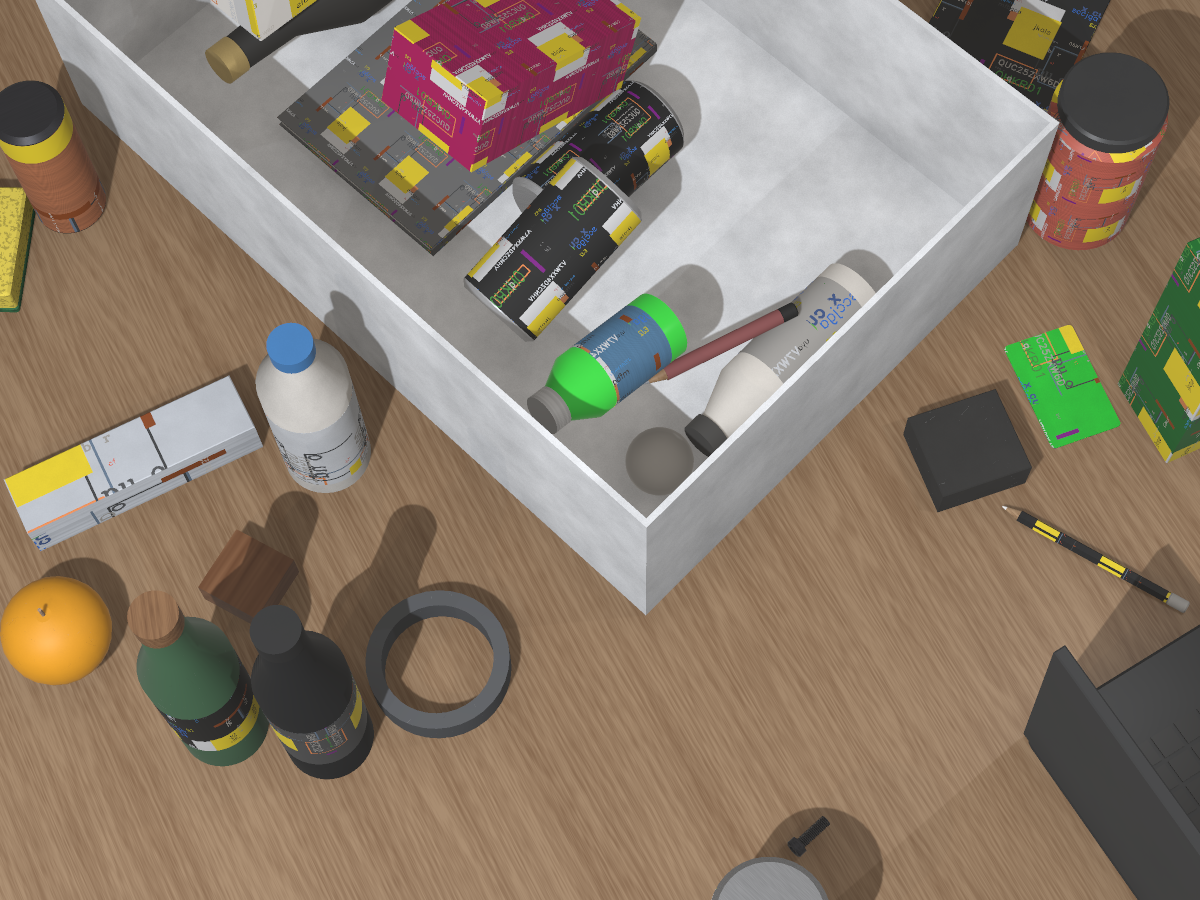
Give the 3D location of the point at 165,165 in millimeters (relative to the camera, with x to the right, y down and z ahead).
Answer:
(-323, -211, 1574)

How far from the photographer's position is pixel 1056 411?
1.52 meters

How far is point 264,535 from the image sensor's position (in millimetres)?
1492

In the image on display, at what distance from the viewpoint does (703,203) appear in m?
1.59

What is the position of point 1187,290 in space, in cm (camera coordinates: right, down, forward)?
(37.6, -10.2, 135.7)

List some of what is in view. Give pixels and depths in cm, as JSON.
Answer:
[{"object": "bottle", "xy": [309, 695], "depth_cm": 127.9}, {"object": "block", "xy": [248, 577], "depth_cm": 145.4}]

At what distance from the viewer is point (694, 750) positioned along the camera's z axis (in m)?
1.43

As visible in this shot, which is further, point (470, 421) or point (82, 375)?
point (82, 375)

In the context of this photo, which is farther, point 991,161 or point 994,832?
point 991,161

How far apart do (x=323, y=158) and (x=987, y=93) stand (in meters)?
0.50

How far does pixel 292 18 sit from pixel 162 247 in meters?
0.20

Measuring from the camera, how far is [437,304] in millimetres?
1558

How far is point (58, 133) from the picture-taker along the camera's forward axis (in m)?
1.48

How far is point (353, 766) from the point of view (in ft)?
4.65

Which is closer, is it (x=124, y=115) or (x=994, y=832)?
(x=994, y=832)

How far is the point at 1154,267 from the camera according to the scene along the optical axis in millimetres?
1562

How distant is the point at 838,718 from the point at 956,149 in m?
0.42

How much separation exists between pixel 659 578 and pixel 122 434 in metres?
0.39
